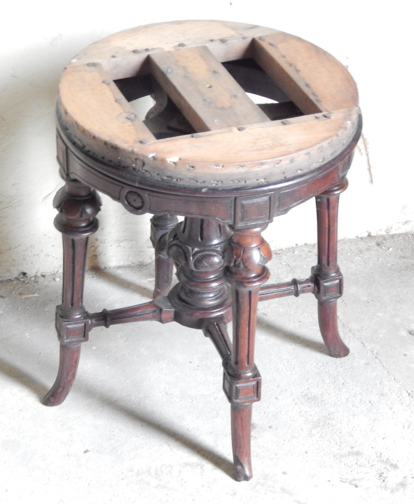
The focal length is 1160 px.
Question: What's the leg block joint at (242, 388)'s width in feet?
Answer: Roughly 0.1 ft.

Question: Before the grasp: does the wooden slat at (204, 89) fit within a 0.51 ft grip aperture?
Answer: Yes.

